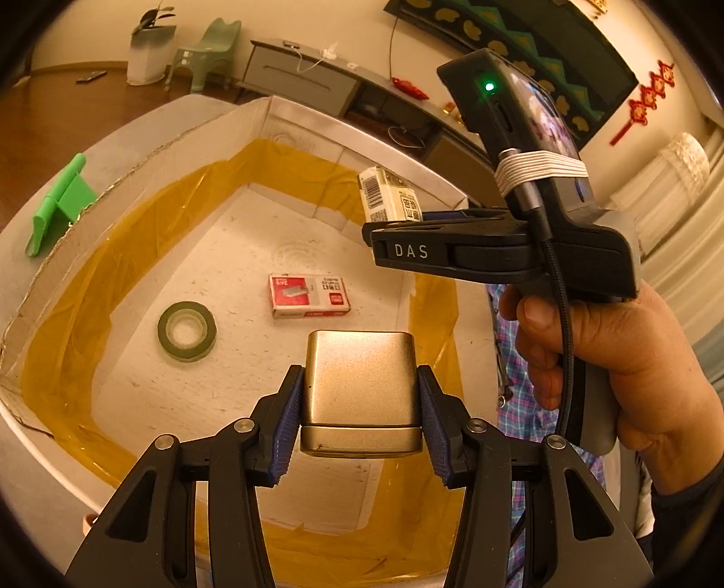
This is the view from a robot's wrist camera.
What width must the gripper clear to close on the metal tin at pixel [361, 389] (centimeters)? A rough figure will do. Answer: 5cm.
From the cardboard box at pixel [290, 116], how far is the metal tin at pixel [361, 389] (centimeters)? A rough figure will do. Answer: 25cm.
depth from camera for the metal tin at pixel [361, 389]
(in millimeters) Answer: 104mm.
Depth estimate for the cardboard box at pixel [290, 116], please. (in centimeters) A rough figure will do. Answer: 22cm.
